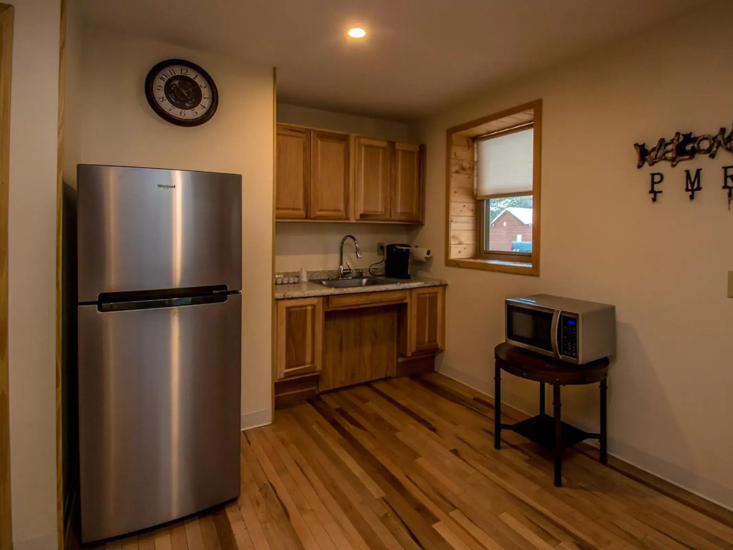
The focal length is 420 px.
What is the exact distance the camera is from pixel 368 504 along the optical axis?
210 cm

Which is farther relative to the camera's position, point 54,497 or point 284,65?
point 284,65

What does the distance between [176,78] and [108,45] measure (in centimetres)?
36

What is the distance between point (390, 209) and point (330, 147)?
776 millimetres

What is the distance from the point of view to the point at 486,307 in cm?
337

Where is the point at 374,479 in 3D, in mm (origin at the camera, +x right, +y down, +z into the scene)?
(48, 1110, 2307)

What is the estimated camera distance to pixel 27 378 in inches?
67.8

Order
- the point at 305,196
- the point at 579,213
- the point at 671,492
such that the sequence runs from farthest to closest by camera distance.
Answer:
the point at 305,196
the point at 579,213
the point at 671,492

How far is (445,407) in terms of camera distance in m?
3.21

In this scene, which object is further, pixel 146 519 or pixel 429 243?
pixel 429 243

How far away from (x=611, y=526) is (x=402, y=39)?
2.71 meters

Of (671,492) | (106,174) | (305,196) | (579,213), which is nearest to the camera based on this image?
(106,174)

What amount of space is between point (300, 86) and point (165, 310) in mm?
2137

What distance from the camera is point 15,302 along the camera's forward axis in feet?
5.55

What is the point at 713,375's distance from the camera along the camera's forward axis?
2.02 meters

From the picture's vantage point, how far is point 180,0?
6.85 feet

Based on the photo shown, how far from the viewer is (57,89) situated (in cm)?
173

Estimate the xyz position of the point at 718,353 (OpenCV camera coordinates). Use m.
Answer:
(1.72, 0.39, 2.00)

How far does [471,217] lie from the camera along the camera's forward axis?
3.83 meters

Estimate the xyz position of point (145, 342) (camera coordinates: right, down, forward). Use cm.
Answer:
(-94, 29, 185)

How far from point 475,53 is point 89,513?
122 inches

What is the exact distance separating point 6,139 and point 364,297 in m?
2.31

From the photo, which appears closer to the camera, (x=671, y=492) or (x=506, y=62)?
(x=671, y=492)
